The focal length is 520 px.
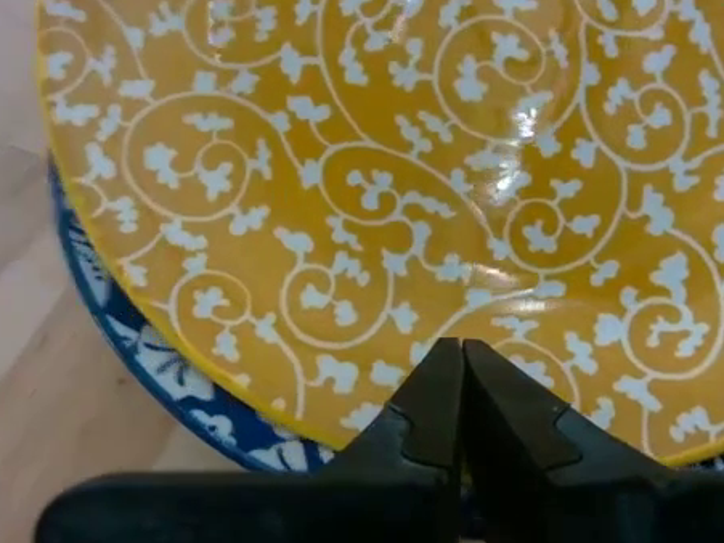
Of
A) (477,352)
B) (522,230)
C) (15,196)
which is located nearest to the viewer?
(477,352)

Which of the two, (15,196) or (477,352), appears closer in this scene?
(477,352)

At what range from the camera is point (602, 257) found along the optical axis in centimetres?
11.2

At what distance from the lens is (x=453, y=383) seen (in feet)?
0.269

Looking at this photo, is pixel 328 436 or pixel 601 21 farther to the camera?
pixel 601 21

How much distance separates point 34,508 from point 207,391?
1.76 inches

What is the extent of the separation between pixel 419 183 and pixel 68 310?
0.086 meters

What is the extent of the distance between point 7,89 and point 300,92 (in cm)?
8.5

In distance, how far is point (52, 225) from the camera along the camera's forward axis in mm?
133

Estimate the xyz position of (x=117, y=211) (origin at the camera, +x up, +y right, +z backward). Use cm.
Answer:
(1.2, -4.8, -10.9)

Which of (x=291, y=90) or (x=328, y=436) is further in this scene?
(x=291, y=90)

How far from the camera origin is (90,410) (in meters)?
0.117

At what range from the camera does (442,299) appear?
0.112m

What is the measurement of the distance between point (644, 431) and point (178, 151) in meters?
0.110

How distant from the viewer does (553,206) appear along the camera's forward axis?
11.7cm

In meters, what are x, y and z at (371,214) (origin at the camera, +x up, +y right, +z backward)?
(0.013, 0.002, -0.119)

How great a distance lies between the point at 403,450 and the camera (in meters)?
0.061

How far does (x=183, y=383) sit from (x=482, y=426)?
0.057m

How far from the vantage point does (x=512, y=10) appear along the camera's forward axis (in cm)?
12.4

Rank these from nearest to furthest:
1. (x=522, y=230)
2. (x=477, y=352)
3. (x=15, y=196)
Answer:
(x=477, y=352)
(x=522, y=230)
(x=15, y=196)

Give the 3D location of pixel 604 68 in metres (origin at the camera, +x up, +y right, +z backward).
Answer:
(0.049, 0.058, -0.119)

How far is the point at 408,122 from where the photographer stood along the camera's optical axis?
124 mm

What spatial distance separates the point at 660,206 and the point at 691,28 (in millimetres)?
45
